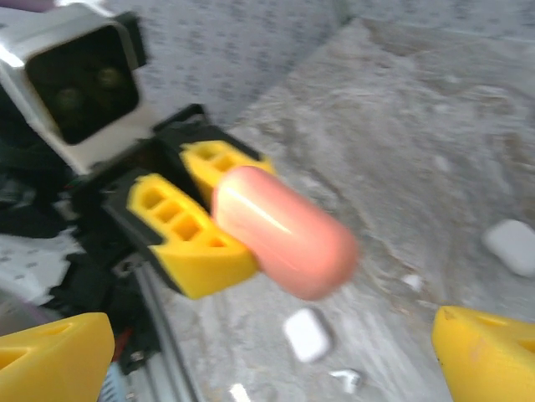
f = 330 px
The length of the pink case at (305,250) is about six centimetres.
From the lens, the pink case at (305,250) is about eleven centimetres away.
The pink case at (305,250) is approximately three centimetres in width.
